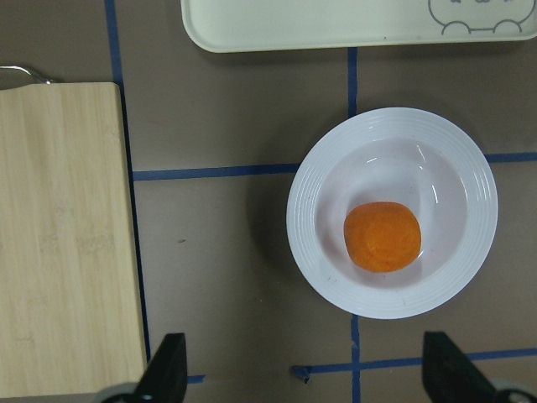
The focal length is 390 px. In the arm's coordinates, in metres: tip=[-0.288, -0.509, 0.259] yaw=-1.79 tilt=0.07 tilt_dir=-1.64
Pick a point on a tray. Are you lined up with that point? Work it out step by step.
Tray: pixel (230, 25)
Going straight down, the gripper lands at: (267, 230)
Gap right in the image ≈ -0.034 m
Gap up in the image ≈ 0.211 m
Image right, in the arm's axes = (cos(yaw), sin(yaw)) = (cos(-1.79), sin(-1.79)) = (-0.217, -0.976)
Image up, in the arm's axes = (-sin(yaw), cos(yaw)) = (0.976, -0.217)
Move = gap right × image right + gap up × image up = -0.034 × (-0.217, -0.976) + 0.211 × (0.976, -0.217) = (0.213, -0.013) m
New position = tip + move = (-0.288, -0.509) + (0.213, -0.013) = (-0.075, -0.522) m
Length of the move = √(0.213² + (-0.013)²) = 0.213 m
Lined up (within 0.02 m)? 0.213 ≥ 0.02, so no
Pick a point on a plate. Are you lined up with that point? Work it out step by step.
Plate: pixel (405, 155)
Going straight down, the gripper lands at: (267, 230)
Gap right in the image ≈ 0.147 m
Gap up in the image ≈ 0.078 m
Image right, in the arm's axes = (cos(yaw), sin(yaw)) = (cos(-1.79), sin(-1.79)) = (-0.217, -0.976)
Image up, in the arm's axes = (-sin(yaw), cos(yaw)) = (0.976, -0.217)
Move = gap right × image right + gap up × image up = 0.147 × (-0.217, -0.976) + 0.078 × (0.976, -0.217) = (0.044, -0.160) m
New position = tip + move = (-0.288, -0.509) + (0.044, -0.160) = (-0.244, -0.669) m
Length of the move = √(0.044² + (-0.160)²) = 0.166 m
Lined up (within 0.02 m)? 0.166 ≥ 0.02, so no
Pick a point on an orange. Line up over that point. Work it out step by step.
Orange: pixel (383, 234)
Going straight down, the gripper lands at: (267, 230)
Gap right in the image ≈ 0.106 m
Gap up in the image ≈ 0.004 m
Image right, in the arm's axes = (cos(yaw), sin(yaw)) = (cos(-1.79), sin(-1.79)) = (-0.217, -0.976)
Image up, in the arm's axes = (-sin(yaw), cos(yaw)) = (0.976, -0.217)
Move = gap right × image right + gap up × image up = 0.106 × (-0.217, -0.976) + 0.004 × (0.976, -0.217) = (-0.019, -0.104) m
New position = tip + move = (-0.288, -0.509) + (-0.019, -0.104) = (-0.307, -0.613) m
Length of the move = √((-0.019)² + (-0.104)²) = 0.106 m
Already lined up (within 0.02 m)? 0.106 ≥ 0.02, so no
